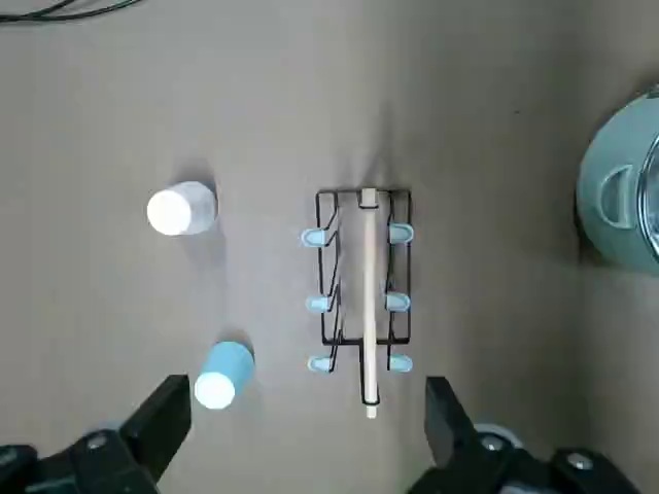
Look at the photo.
the light blue cup @ (228, 371) measured width = 6.3 centimetres
the light blue cup @ (228, 371) size along longest axis = 10.4 centimetres
the white cup @ (181, 210) grip opening = 9.6 centimetres
